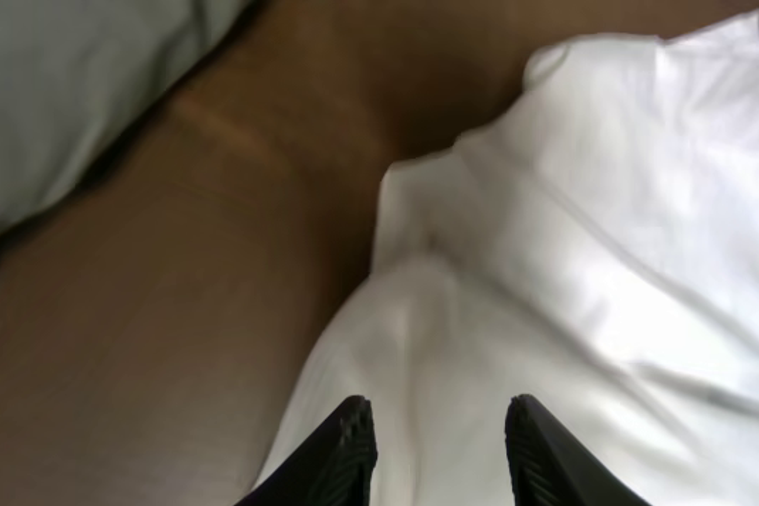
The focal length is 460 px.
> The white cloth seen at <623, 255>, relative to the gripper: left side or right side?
Right.
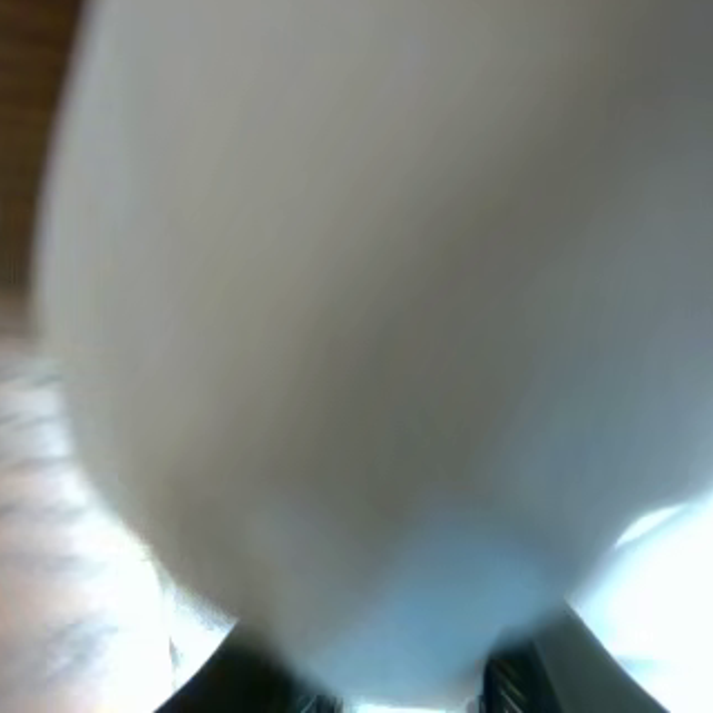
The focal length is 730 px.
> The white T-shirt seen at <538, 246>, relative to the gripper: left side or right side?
Right.
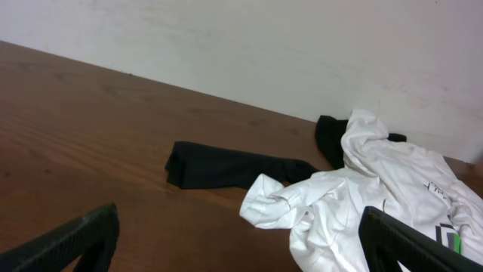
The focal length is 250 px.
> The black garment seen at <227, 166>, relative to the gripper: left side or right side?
Left.
